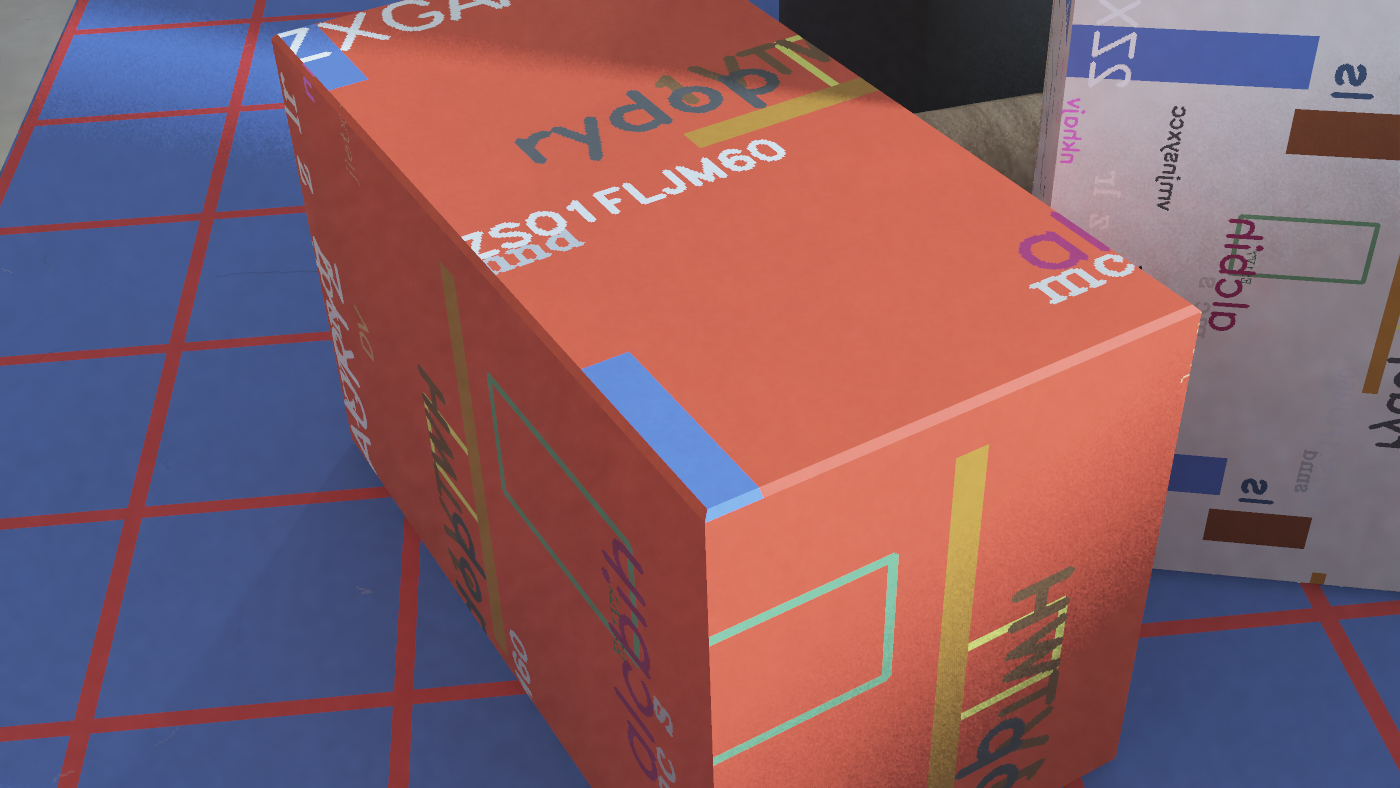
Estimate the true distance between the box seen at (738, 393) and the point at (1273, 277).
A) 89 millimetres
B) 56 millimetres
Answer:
A
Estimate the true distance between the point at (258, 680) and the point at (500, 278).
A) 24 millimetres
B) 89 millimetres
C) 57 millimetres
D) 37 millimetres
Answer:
B
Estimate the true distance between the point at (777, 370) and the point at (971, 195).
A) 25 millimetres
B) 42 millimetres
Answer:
B
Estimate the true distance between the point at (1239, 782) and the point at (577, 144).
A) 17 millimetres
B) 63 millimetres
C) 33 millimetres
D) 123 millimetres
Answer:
D
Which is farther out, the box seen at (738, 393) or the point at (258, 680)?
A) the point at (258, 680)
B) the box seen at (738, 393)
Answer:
A
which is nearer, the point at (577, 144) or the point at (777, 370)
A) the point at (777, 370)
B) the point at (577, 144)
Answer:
A
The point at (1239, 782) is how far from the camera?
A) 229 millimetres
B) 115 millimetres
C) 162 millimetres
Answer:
A
